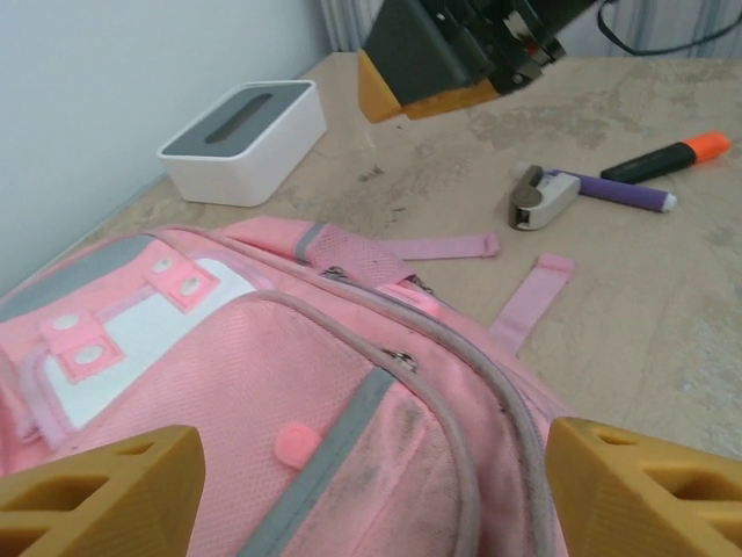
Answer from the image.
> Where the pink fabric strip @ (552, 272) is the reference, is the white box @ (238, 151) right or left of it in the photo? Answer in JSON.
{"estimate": "left"}
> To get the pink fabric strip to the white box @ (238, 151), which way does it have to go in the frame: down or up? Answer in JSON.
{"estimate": "up"}
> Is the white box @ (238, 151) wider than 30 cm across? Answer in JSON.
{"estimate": false}
